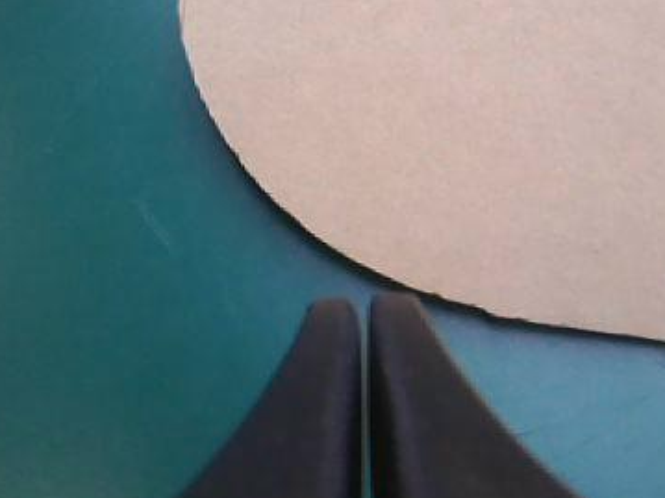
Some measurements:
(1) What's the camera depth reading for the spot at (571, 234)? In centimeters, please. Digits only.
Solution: 22.8
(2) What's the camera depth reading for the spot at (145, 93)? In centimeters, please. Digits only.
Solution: 25.0
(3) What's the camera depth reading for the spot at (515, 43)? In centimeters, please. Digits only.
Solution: 24.1
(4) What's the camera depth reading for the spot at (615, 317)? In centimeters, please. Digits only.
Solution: 22.2
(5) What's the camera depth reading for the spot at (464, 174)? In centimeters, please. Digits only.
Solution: 23.5
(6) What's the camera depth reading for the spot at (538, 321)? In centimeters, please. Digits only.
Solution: 22.4
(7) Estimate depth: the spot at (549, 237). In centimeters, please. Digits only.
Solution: 22.8
